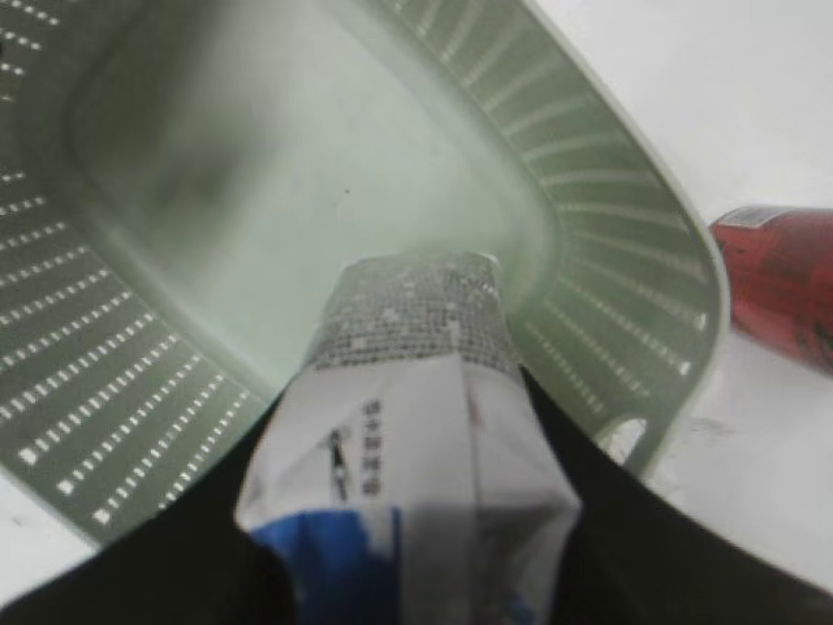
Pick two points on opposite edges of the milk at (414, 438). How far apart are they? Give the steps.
Real span: about 3.5 cm
Endpoints: (262, 438), (546, 438)
Span in the image = 546 - 262 = 284 px
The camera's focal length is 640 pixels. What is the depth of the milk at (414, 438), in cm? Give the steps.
Depth = focal length * real span / span in the image = 640 * 3.5 / 284 = 7.9 cm
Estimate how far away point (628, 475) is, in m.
0.09
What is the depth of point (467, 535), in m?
0.06
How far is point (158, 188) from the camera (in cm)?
27.8
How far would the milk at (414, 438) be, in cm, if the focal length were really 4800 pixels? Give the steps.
Depth = focal length * real span / span in the image = 4800 * 3.5 / 284 = 59.2 cm
